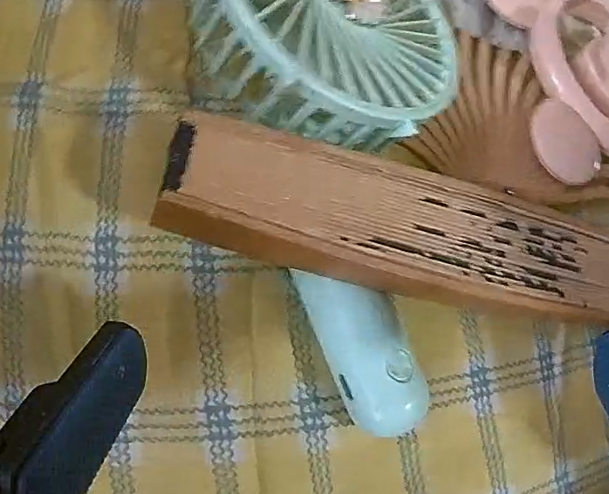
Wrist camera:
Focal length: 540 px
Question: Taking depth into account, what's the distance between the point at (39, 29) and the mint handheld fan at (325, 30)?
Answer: Around 9.9 cm.

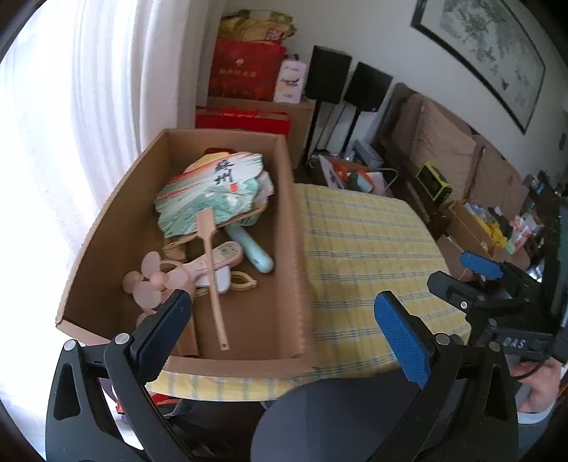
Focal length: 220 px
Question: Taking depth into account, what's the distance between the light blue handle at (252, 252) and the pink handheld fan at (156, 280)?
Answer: Around 13.7 cm.

